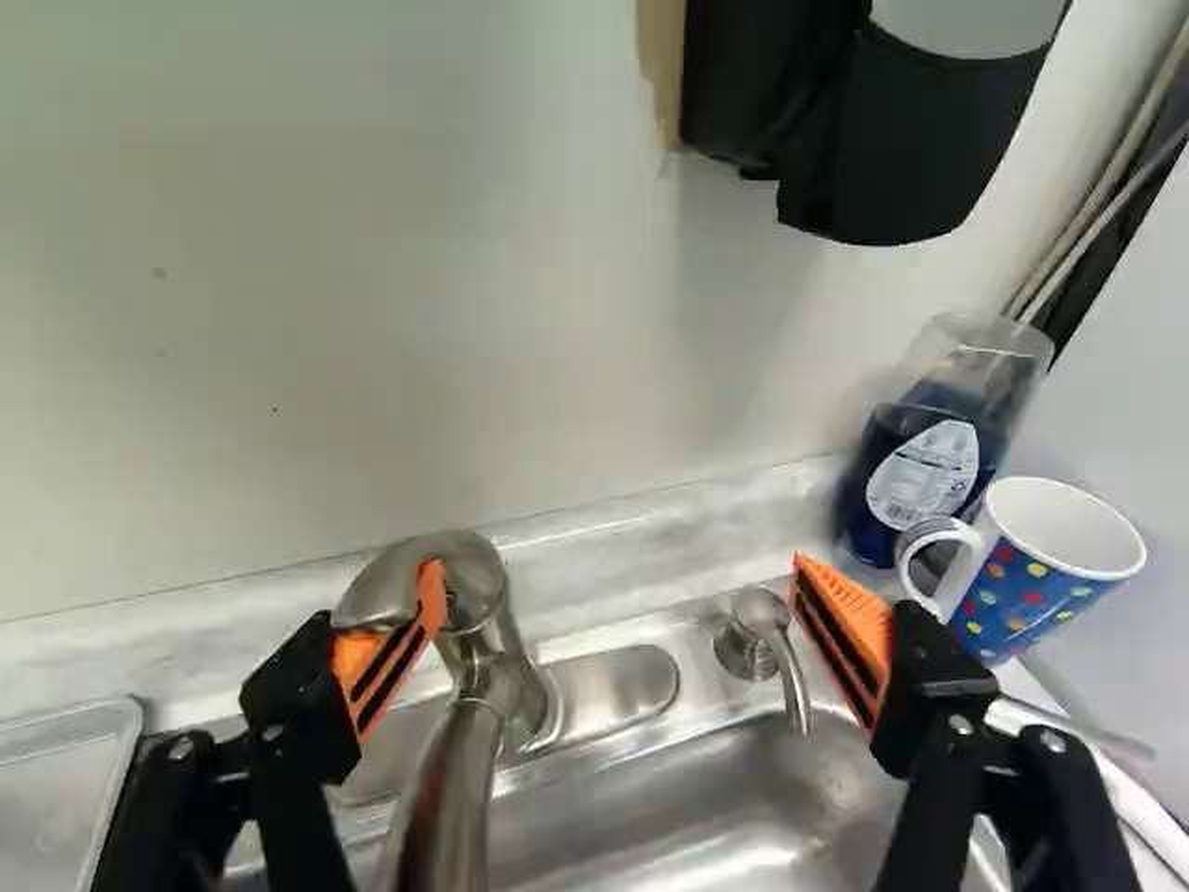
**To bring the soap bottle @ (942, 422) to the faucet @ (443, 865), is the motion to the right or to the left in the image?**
Left

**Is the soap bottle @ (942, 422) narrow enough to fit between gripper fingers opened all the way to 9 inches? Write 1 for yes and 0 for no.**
1

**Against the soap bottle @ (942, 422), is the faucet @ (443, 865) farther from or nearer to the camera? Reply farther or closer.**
Closer

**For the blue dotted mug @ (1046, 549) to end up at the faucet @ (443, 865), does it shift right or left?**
Left

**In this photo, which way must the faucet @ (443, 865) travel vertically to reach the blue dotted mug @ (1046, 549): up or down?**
Up

